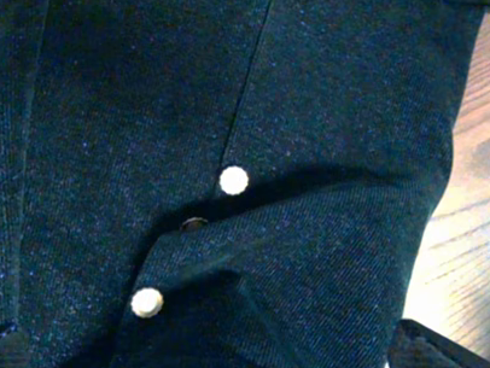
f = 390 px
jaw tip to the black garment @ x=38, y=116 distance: 0.257 m.
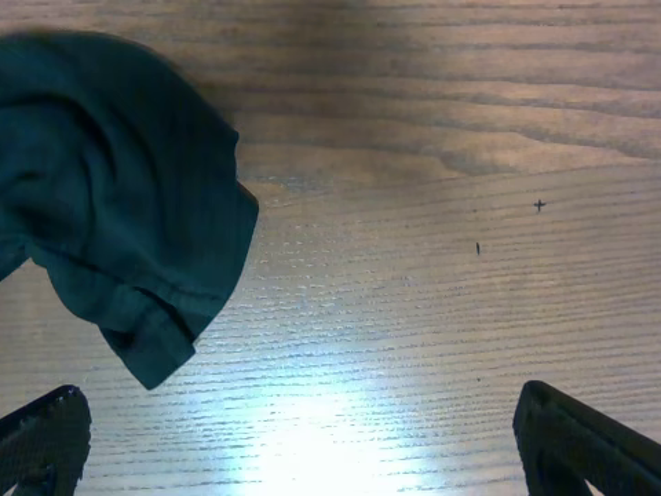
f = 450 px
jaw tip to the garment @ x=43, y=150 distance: 0.150 m.
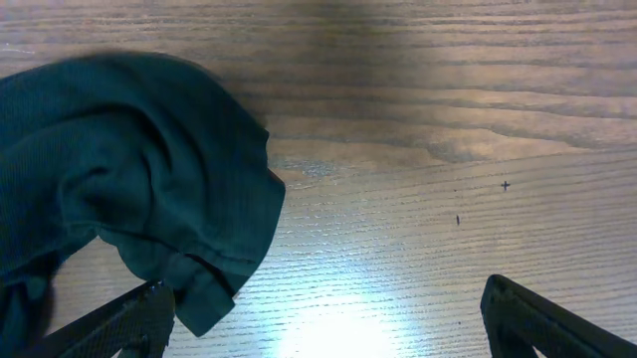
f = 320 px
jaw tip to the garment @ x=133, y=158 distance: 0.127 m.
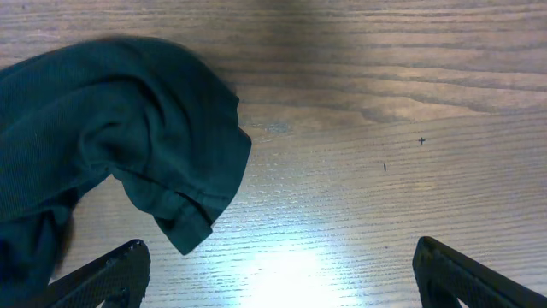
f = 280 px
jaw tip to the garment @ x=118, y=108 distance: 0.151 m.
